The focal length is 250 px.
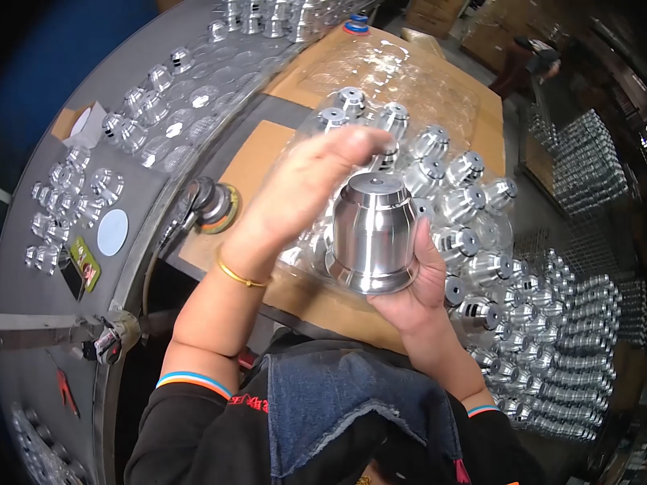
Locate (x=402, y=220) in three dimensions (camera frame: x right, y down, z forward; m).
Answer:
(0.065, -0.019, 0.200)

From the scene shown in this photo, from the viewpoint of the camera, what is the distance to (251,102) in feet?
2.003

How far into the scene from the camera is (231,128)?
1.880 feet

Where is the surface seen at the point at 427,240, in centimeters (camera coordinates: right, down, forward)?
(8.9, -0.2, 20.1)

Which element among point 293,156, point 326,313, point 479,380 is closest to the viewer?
point 293,156

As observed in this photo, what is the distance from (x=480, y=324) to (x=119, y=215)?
83.3 cm

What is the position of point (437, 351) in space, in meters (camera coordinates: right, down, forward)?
(0.122, 0.116, 0.229)

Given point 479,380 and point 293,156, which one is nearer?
point 293,156

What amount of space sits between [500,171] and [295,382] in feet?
2.927

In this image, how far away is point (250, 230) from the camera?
0.182 meters

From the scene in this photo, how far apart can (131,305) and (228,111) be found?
563mm

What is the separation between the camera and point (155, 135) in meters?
0.525

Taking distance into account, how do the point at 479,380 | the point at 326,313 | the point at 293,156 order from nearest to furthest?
1. the point at 293,156
2. the point at 479,380
3. the point at 326,313

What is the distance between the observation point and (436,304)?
0.215m

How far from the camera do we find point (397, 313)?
0.714ft

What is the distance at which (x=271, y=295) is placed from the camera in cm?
49.6

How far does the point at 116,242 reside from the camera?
0.450 meters

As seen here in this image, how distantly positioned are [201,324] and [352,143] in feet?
0.696

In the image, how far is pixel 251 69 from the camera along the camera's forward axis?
62.0 cm

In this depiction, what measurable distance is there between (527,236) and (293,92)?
1.747m

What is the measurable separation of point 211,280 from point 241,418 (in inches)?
4.92

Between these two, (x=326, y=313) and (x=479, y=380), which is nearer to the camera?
(x=479, y=380)
